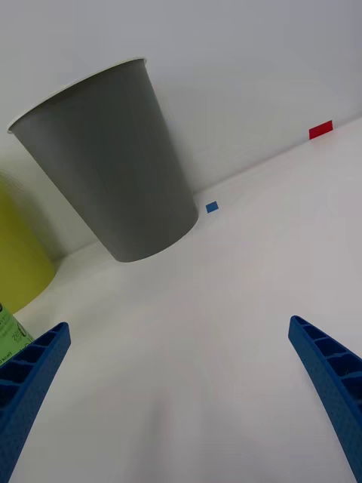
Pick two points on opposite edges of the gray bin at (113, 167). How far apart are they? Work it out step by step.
Physical size: about 22.9 cm
Edge pixels: (71, 85), (148, 256)
Size in pixels = sqrt((148 - 71)^2 + (256 - 85)^2) = 188 px
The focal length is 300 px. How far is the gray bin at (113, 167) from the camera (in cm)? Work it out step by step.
Depth = focal length * physical size / size in pixels = 300 * 22.9 / 188 = 36.5 cm
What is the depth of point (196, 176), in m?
0.574
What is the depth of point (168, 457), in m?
0.171
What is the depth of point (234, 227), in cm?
38.5
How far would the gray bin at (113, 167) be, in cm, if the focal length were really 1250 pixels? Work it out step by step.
Depth = focal length * physical size / size in pixels = 1250 * 22.9 / 188 = 152.3 cm
